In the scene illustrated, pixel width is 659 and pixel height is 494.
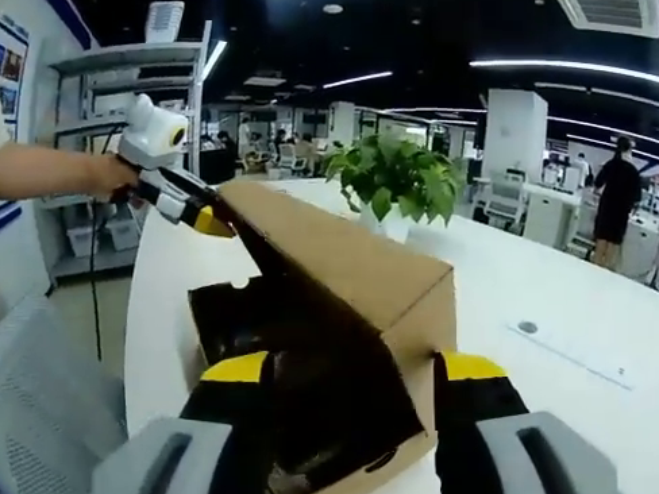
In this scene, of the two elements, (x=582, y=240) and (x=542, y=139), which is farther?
(x=542, y=139)

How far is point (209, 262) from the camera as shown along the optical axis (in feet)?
2.049

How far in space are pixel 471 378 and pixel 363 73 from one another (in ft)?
19.337

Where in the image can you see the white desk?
(594, 371)

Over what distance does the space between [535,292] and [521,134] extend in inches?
204.46

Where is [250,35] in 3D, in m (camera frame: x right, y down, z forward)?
(-1.261, -3.123, 3.285)

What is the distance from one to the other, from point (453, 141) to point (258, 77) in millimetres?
4389

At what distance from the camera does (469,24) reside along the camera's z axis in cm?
229.4

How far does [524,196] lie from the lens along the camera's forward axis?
2.563 m

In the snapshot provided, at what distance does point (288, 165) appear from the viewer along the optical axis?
18.365ft

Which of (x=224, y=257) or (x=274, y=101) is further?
(x=274, y=101)

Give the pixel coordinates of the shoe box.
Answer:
(324,358)

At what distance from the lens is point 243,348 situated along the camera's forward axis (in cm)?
32.4

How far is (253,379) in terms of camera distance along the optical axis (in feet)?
0.284

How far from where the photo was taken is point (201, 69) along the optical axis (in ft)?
5.829

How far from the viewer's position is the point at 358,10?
2477 mm

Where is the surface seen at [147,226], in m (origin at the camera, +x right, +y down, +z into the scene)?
(-0.638, -0.064, 0.851)

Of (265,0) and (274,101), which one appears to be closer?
(265,0)

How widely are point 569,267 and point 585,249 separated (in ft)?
7.505
